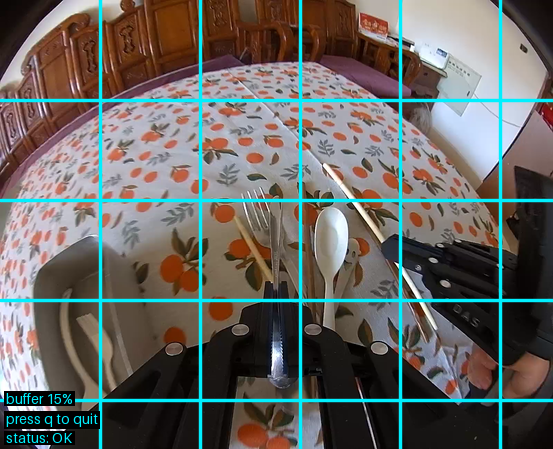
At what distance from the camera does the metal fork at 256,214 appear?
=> Roughly 0.21m
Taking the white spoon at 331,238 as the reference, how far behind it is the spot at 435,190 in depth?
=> Roughly 0.06m
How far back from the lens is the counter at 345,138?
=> Roughly 0.29m
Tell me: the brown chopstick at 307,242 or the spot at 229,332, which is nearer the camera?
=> The spot at 229,332
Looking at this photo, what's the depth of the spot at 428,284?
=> Roughly 0.11m
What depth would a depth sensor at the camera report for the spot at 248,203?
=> Roughly 0.22m
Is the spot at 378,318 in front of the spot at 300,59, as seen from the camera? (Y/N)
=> Y
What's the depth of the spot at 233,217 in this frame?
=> Roughly 0.21m
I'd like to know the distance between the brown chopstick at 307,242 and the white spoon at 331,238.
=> Roughly 0.02m
